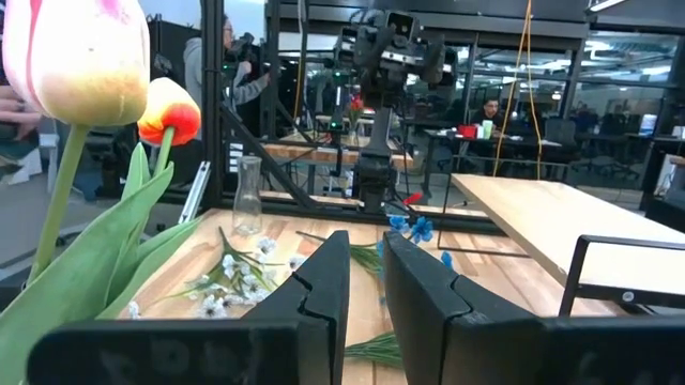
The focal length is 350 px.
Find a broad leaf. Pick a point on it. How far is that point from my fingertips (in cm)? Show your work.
Where the fingertips would meet: pixel (374, 248), depth ≈ 10.9 cm
Broad leaf: pixel (60, 299), depth ≈ 12.6 cm
Ahead = object depth − fingertip depth = 12.6 − 10.9 = 1.7 cm
Right of the fingertips ≈ -11.3 cm
Down from the fingertips ≈ 2.2 cm
Distance = √(ahead² + right² + down²) = √(1.7² + (-11.3)² + 2.2²) = 11.6 cm
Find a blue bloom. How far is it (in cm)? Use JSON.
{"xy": [422, 230], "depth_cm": 49.6}
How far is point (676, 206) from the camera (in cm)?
281.4
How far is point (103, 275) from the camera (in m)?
0.137
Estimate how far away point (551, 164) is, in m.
4.351
